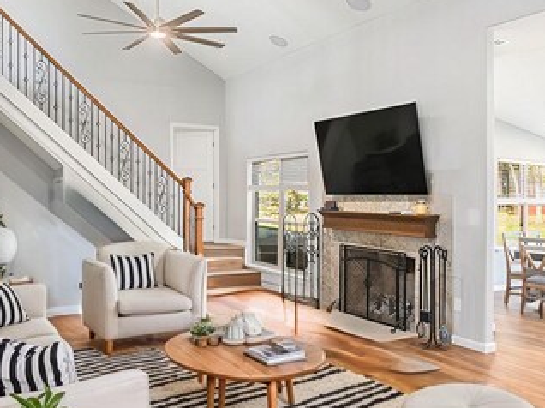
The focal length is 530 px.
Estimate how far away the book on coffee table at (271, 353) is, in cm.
322.1
